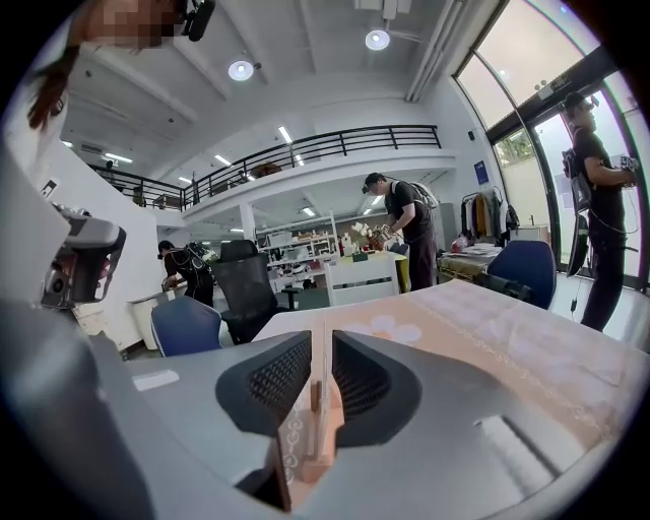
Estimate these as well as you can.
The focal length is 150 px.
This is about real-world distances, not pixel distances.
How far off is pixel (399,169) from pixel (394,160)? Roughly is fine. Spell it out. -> twenty-one centimetres
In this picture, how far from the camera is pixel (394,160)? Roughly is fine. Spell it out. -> two hundred ninety centimetres
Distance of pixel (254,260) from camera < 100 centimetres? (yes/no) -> no
